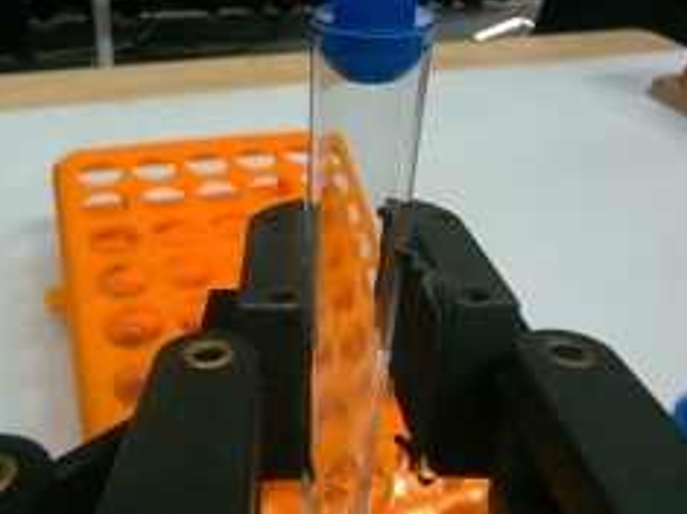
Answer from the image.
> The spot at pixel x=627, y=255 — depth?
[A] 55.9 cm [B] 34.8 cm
[B] 34.8 cm
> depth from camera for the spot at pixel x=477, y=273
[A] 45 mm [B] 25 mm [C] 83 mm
[C] 83 mm
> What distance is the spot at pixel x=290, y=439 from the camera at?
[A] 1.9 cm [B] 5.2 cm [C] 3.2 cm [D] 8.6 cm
[D] 8.6 cm
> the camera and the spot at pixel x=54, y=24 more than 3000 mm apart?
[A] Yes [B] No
[B] No
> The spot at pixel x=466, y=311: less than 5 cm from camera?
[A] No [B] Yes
[A] No
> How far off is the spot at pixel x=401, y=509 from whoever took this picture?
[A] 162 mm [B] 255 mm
[A] 162 mm
